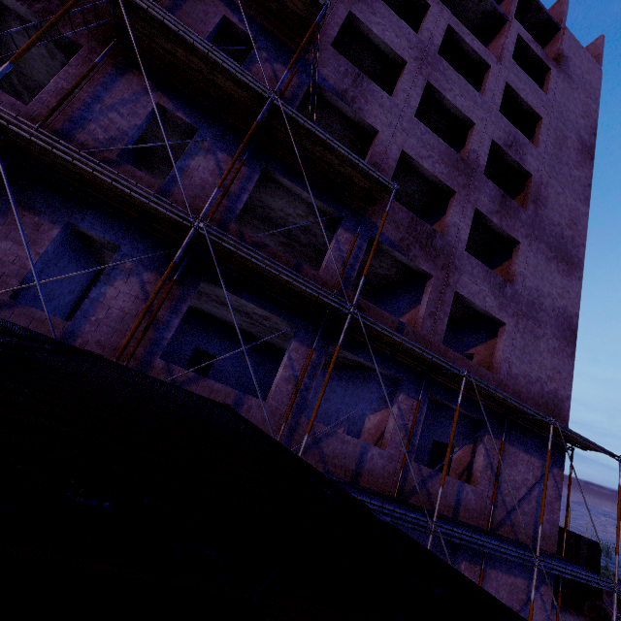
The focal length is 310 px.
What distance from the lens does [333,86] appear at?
35.5 ft

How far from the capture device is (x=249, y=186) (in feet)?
29.4

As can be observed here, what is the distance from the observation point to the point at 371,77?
1409cm

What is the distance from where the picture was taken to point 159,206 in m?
6.43

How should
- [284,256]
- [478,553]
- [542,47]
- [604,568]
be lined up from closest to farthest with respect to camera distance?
1. [284,256]
2. [478,553]
3. [542,47]
4. [604,568]

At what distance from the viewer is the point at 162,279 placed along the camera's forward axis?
5.99 meters

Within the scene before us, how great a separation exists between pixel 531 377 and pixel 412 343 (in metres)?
7.80

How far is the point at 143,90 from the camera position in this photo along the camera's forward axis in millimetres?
8172

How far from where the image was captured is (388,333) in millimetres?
7938

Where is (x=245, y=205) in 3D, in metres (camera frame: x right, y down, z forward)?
(-2.59, -4.23, 12.47)

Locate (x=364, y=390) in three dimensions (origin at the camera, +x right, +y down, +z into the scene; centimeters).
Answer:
(217, 323, 1252)

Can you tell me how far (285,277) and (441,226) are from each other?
903 centimetres

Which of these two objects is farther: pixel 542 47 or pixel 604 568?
pixel 604 568

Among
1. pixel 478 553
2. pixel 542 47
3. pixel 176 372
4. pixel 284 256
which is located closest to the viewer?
pixel 176 372

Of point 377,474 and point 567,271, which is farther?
point 567,271

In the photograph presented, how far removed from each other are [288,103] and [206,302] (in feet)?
25.0

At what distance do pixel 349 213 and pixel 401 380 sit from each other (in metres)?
5.75

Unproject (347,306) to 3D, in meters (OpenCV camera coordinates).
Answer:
(0.91, -0.11, 7.57)

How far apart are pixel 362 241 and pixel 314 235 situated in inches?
115

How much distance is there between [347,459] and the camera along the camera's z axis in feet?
28.9

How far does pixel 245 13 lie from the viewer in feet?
32.3

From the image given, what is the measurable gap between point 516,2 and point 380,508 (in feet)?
85.5

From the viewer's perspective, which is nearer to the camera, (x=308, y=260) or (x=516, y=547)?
(x=516, y=547)
